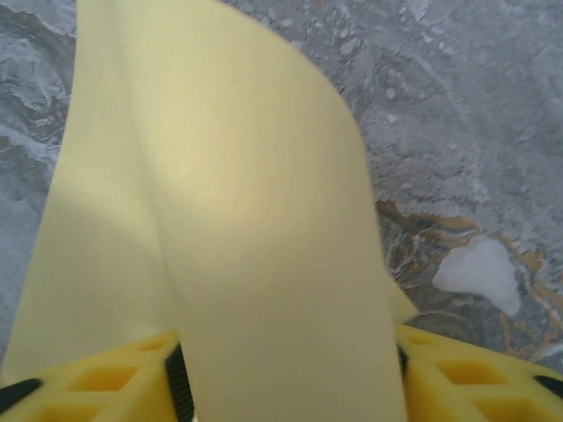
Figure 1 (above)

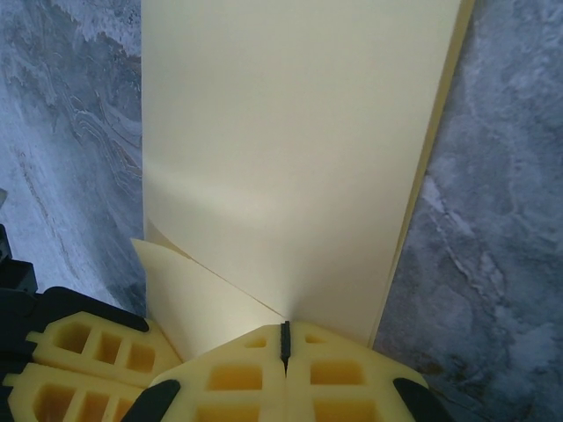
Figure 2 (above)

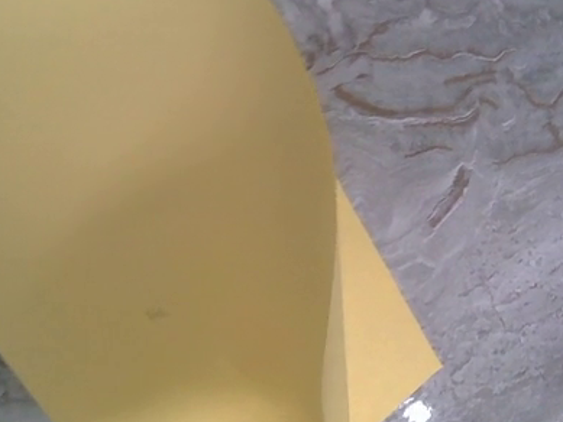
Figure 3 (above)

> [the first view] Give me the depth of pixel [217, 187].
~6.6 centimetres
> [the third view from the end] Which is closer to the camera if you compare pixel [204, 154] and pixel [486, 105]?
pixel [204, 154]
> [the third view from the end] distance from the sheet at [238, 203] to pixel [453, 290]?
~6.5 centimetres
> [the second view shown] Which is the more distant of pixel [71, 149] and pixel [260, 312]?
pixel [71, 149]
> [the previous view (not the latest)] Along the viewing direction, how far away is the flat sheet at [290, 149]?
~8.5 centimetres
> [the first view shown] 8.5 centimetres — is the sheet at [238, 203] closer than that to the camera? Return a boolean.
true
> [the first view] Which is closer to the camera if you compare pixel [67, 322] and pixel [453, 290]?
pixel [453, 290]
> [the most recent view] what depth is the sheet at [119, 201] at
~13.9 centimetres
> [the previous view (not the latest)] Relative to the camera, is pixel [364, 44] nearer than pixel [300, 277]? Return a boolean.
true
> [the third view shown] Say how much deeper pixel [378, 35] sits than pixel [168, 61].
~2.5 centimetres
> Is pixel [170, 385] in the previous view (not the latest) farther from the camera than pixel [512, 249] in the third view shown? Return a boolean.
false
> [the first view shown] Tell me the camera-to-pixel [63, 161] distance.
~12.6 centimetres
